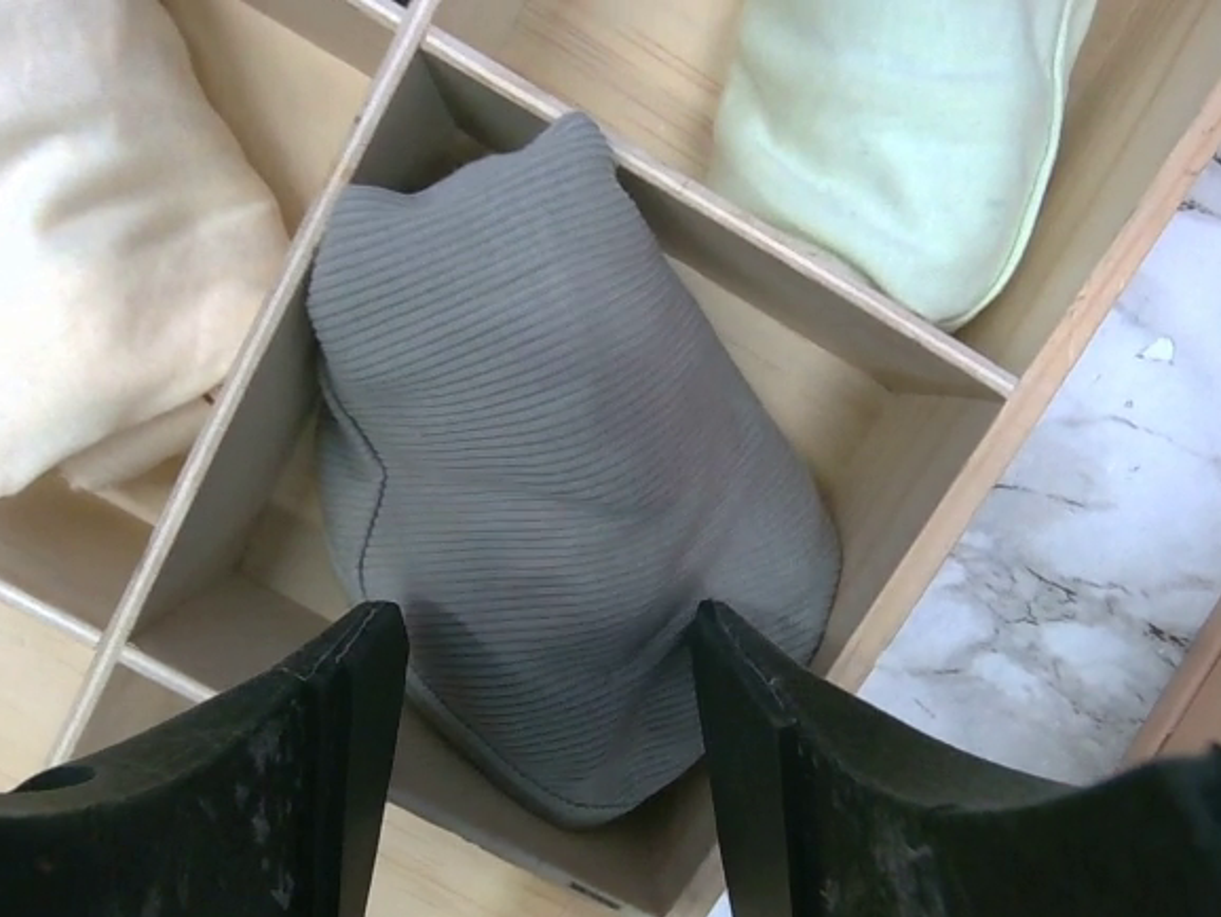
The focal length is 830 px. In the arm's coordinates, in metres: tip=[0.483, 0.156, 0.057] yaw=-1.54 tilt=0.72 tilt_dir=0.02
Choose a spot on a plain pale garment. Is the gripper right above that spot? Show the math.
Plain pale garment: pixel (886, 132)
Going straight down, the gripper lands at: (548, 621)
Offset right in the image ≈ 0.055 m
Offset up in the image ≈ 0.081 m
Image right, in the arm's axes = (cos(yaw), sin(yaw)) = (cos(-1.54), sin(-1.54)) = (0.031, -1.000)
Image up, in the arm's axes = (-sin(yaw), cos(yaw)) = (1.000, 0.031)
Move = offset right × image right + offset up × image up = 0.055 × (0.031, -1.000) + 0.081 × (1.000, 0.031) = (0.083, -0.052) m
New position = tip + move = (0.483, 0.156) + (0.083, -0.052) = (0.566, 0.104) m
Distance to move = √(0.083² + (-0.052)²) = 0.098 m
Lined up (within 0.02 m)? 0.098 ≥ 0.02, so no
